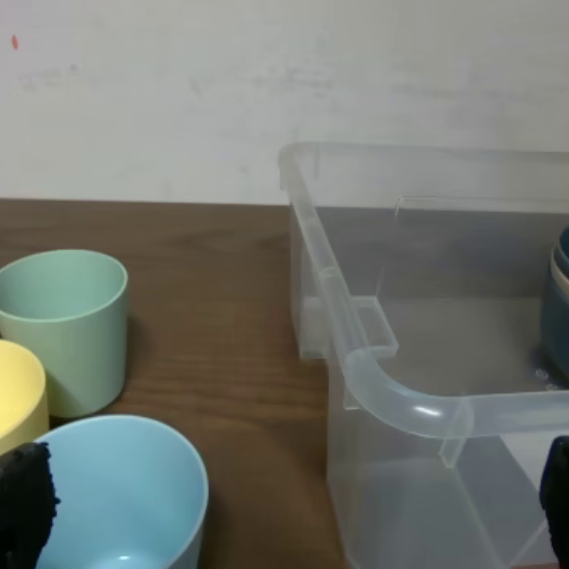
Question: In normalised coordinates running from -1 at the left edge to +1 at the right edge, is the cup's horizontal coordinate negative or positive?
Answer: negative

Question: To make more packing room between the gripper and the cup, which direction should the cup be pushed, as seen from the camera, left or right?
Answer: left

